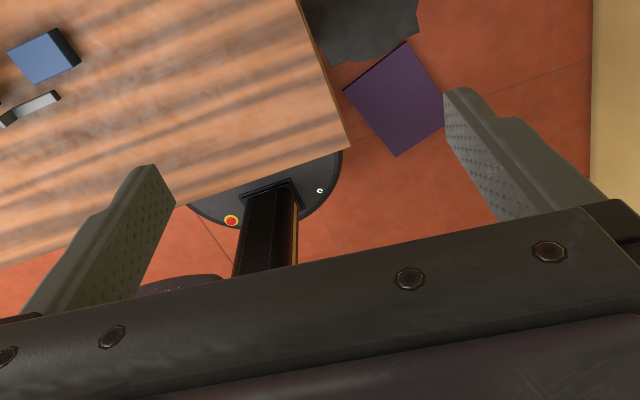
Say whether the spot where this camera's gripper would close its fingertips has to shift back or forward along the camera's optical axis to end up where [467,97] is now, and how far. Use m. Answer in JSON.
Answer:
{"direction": "back", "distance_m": 0.022}

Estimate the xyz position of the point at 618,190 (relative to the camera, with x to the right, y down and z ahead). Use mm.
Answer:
(1083, -34, 1452)

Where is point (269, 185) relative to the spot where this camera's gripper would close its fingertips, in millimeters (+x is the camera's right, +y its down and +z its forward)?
(-155, -28, 1136)

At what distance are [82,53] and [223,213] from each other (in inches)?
32.71

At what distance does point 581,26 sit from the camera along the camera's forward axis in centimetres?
128.6

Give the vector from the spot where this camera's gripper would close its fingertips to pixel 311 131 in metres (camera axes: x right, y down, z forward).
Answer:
(-0.006, -0.092, 0.494)

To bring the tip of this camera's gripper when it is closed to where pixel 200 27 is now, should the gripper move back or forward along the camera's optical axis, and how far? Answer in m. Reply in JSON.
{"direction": "forward", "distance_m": 0.397}

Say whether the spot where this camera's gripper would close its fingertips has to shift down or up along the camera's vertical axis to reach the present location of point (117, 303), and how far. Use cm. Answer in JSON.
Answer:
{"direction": "down", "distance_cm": 3.8}

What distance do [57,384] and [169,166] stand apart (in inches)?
25.89

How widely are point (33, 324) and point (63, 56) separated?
0.59 metres

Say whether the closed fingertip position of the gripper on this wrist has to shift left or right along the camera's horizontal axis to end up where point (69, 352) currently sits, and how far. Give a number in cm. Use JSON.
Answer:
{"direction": "left", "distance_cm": 3.4}

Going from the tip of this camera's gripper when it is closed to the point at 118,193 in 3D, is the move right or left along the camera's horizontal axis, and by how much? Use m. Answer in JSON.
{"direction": "left", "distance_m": 0.063}

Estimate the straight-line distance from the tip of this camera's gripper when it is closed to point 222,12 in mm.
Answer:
469

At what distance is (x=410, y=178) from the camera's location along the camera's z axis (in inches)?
63.22

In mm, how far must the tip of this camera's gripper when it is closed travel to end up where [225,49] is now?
476

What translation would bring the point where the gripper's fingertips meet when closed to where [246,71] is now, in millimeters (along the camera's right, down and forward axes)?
(-100, -170, 434)

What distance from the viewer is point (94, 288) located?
10.9cm

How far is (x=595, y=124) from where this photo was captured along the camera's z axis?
4.790 feet

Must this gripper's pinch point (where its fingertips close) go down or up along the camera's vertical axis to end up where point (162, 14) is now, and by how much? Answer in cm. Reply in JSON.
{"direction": "up", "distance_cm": 23.2}

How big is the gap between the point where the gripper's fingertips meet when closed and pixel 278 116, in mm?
494
